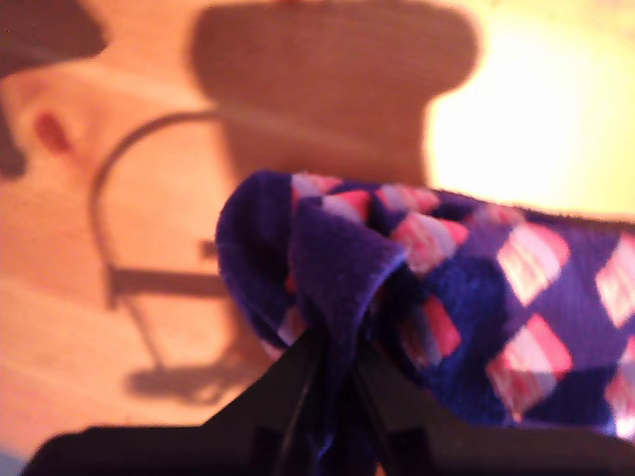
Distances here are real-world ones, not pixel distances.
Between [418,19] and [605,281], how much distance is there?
91mm

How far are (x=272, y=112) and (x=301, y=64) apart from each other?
18 millimetres

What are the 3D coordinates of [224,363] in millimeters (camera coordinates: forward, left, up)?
(182, 37, -50)

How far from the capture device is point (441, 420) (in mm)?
80

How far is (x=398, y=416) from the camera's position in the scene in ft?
0.264

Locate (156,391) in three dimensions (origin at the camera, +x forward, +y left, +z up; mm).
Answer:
(191, 67, -64)

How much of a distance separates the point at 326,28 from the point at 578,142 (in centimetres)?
8.5

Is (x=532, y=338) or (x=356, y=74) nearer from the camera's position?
(x=532, y=338)

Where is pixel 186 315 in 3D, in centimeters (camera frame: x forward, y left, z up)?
(18.0, 5.1, -3.0)

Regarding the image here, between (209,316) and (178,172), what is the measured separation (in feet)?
0.185

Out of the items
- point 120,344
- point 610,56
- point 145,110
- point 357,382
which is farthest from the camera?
point 120,344

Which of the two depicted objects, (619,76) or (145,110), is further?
(145,110)

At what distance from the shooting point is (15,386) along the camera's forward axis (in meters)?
0.205

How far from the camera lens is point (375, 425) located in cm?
8.0

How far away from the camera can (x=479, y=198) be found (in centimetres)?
14.7

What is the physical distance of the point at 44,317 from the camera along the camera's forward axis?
19.3 cm

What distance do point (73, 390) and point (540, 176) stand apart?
0.665ft

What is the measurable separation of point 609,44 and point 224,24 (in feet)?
0.382

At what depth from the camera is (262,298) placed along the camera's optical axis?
0.453 feet

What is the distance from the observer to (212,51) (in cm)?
15.3

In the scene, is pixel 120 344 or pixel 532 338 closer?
pixel 532 338

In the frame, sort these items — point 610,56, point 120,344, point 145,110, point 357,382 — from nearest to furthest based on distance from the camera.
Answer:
point 357,382, point 610,56, point 145,110, point 120,344

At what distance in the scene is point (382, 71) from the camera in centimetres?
14.4
